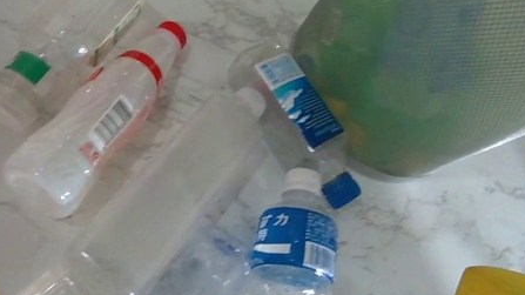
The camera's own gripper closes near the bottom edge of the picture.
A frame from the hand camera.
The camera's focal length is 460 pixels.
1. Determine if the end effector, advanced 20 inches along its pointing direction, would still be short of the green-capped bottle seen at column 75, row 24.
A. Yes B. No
B. No
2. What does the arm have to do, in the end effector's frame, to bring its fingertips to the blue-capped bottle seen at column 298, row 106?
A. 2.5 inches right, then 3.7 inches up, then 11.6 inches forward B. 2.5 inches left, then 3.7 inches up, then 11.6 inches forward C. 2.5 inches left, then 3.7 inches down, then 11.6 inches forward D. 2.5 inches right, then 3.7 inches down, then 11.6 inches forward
D. 2.5 inches right, then 3.7 inches down, then 11.6 inches forward
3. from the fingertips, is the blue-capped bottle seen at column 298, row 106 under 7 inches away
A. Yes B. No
B. No
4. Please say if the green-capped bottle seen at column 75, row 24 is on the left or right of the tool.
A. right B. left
B. left
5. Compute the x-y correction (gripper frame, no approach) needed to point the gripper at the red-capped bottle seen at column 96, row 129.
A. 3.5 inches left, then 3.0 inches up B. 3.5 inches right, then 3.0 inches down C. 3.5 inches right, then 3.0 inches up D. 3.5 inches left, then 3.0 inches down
D. 3.5 inches left, then 3.0 inches down
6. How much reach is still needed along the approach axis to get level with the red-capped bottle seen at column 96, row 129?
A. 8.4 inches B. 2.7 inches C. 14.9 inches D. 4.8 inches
A. 8.4 inches
